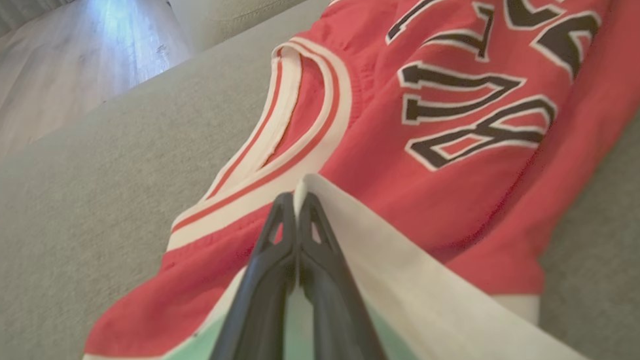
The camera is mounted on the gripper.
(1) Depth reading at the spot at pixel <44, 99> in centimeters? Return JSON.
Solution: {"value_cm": 130.1}
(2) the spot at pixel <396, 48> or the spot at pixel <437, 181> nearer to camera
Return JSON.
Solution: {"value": "spot at pixel <437, 181>"}
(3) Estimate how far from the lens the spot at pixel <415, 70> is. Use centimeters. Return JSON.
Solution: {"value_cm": 13.7}
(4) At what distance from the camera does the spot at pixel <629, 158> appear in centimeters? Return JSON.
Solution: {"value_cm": 13.1}
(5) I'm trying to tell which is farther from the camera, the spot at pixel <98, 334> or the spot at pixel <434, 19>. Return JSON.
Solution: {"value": "spot at pixel <434, 19>"}
